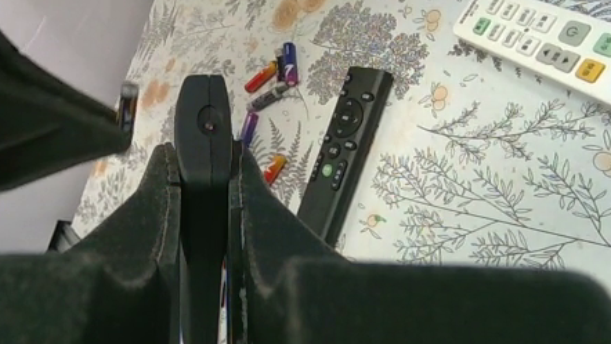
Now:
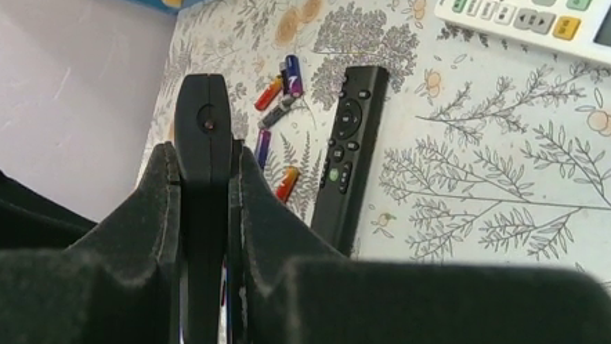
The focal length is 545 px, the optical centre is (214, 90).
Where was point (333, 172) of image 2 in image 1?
[327, 167]
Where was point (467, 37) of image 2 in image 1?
[480, 58]
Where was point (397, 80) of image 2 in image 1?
[401, 87]
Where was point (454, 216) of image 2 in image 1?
[446, 228]
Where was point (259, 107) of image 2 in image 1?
[248, 88]
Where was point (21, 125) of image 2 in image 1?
out of view
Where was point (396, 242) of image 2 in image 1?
[383, 244]
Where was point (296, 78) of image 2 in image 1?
[292, 66]
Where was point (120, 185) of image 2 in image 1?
hidden
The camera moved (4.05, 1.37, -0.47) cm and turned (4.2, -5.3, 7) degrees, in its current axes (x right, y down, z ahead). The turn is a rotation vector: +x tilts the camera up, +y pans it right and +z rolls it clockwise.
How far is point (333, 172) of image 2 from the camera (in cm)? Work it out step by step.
In image 1: (327, 167)
Lens distortion: small
With the camera's turn undone = (327, 167) rotated by (-4.2, 5.3, -7) degrees = (394, 192)
Parallax in x = 394 - 333 = 61 px
Pixels from centre = 394 - 214 = 180 px
Depth = (focal length * move right - pixels from centre * move ahead) / parallax = (545 * 4.05 - 180 * (-0.47)) / 61 = (2207.25 - (-84.6)) / 61 = 2291.85 / 61 = 37.6 cm
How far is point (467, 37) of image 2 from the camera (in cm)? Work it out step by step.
In image 1: (480, 58)
Lens distortion: small
With the camera's turn undone = (480, 58) rotated by (-4.2, 5.3, -7) degrees = (540, 60)
Parallax in x = 540 - 467 = 73 px
Pixels from centre = 540 - 214 = 326 px
Depth = (focal length * move right - pixels from centre * move ahead) / parallax = (545 * 4.05 - 326 * (-0.47)) / 73 = (2207.25 - (-153.22)) / 73 = 2360.47 / 73 = 32.3 cm
